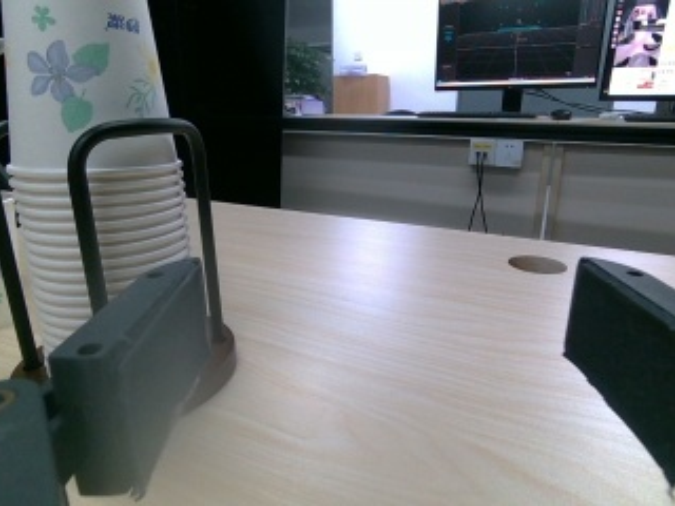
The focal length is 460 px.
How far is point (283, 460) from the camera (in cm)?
18.2
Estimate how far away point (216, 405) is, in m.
0.215
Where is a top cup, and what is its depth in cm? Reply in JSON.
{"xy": [85, 83], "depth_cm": 17.8}
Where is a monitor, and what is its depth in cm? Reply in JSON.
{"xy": [517, 45], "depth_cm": 164.4}
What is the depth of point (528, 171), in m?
1.444
